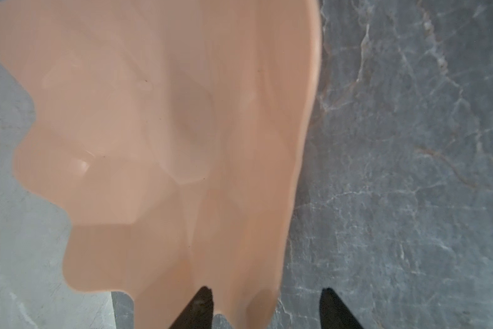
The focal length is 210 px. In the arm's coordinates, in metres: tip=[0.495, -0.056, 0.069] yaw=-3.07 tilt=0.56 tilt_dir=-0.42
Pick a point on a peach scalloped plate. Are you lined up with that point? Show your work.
Peach scalloped plate: at (168, 82)
Going straight down, the gripper lands at: (304, 240)
Gap right in the picture ≈ -0.110 m
Gap up in the picture ≈ 0.103 m
Picture right, in the arm's axes = (cos(yaw), sin(yaw)) = (cos(-3.07), sin(-3.07)) = (-0.997, -0.072)
Picture up, in the arm's axes = (-sin(yaw), cos(yaw)) = (0.072, -0.997)
Move = gap right * picture right + gap up * picture up = -0.110 * (-0.997, -0.072) + 0.103 * (0.072, -0.997) = (0.117, -0.095) m
Goal = tip + move = (0.495, -0.056) + (0.117, -0.095) = (0.612, -0.151) m
Distance to move = sqrt(0.117^2 + (-0.095)^2) = 0.151 m
Lined up (within 0.02 m)? 0.151 >= 0.02, so no
